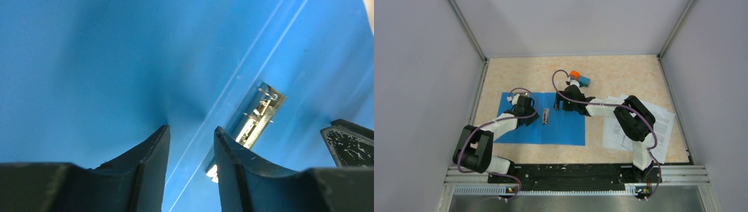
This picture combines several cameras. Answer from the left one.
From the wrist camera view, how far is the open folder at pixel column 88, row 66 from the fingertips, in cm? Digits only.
8.3
